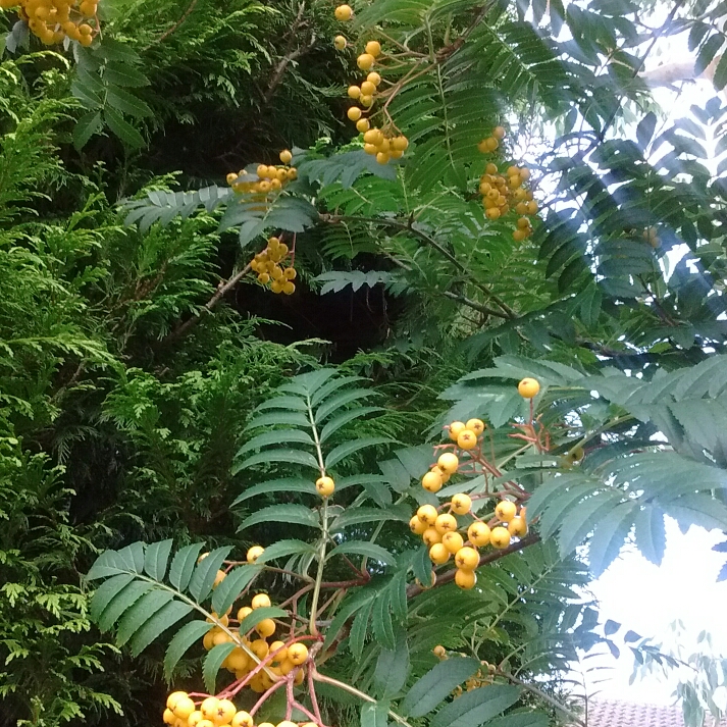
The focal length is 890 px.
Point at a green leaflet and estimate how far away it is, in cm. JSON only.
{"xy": [437, 685], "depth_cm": 41.9}
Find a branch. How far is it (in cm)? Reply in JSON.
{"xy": [434, 245], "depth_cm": 60.9}
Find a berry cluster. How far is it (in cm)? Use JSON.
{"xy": [366, 101], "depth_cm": 54.7}
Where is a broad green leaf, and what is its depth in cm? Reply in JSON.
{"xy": [278, 458], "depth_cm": 47.9}
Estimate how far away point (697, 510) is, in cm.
34.7
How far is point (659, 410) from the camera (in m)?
0.383
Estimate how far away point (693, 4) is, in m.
0.534
